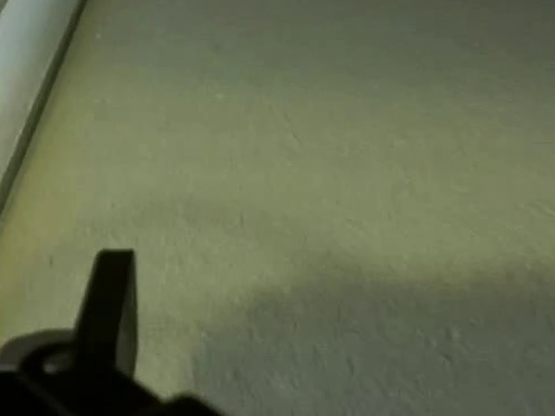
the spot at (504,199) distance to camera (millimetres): 466
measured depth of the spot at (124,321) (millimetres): 133
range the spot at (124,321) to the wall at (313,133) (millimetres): 355
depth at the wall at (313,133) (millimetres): 480
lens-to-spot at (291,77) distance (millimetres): 534
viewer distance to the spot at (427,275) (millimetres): 396
